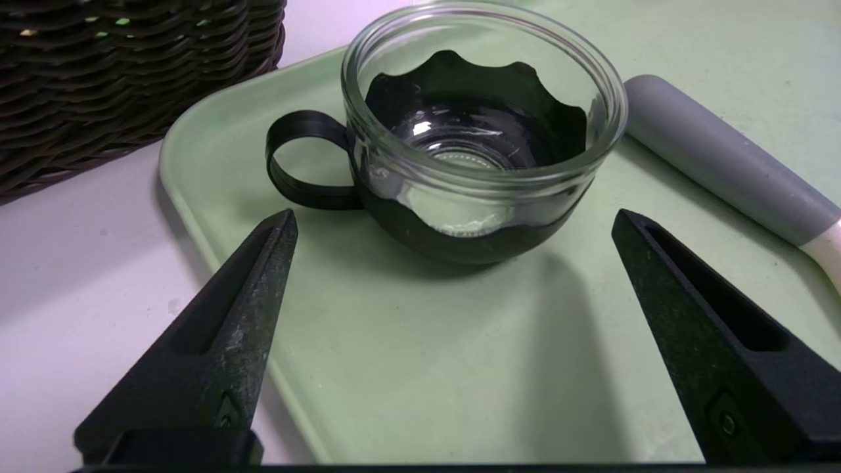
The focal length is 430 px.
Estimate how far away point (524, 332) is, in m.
0.13
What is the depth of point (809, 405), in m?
0.06
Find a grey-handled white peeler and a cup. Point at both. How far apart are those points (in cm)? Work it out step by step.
Grey-handled white peeler: pixel (673, 125), depth ≈ 15.7 cm
Cup: pixel (486, 100), depth ≈ 14.7 cm
Gap in the image plane ≈ 7.2 cm
Depth gap = 15.7 - 14.7 = 1.0 cm
Straight-line distance = √(gap in the image plane² + depth gap²) = √(7.2² + 1.0²) = 7.3 cm
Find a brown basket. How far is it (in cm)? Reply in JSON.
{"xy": [112, 63], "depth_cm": 12.6}
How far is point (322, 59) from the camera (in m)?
0.18
